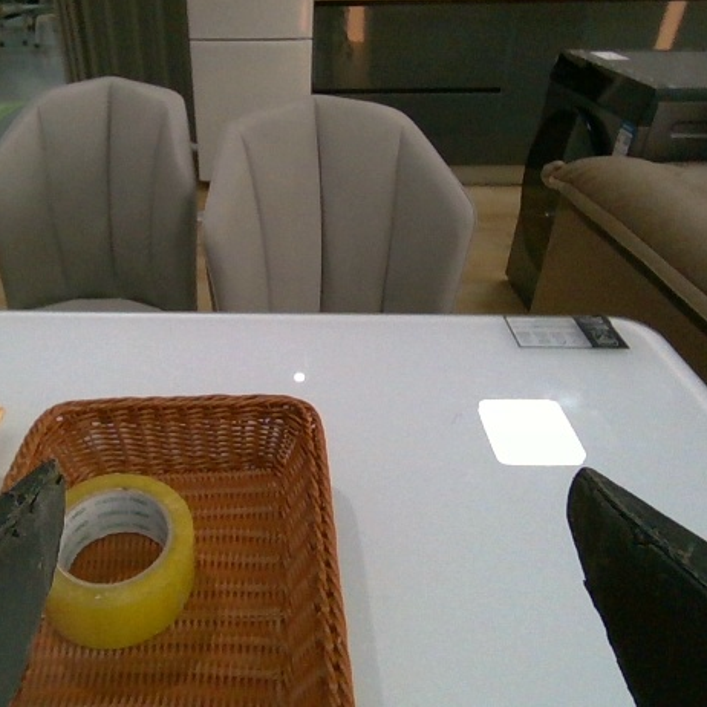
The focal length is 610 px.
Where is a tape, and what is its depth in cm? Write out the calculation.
Pixel: (121, 597)
Opposite edges: (109, 649), (141, 476)
Apparent size = √((141 − 109)² + (649 − 476)²) = 176 px
True size ≈ 12.3 cm
Depth = focal length × true size / apparent size = 610 × 12.3 / 176 = 42.6 cm
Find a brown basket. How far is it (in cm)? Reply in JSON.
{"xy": [167, 410], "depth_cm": 54.2}
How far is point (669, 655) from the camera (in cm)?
7.8
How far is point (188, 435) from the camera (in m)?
0.548
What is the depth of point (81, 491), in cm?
47.3
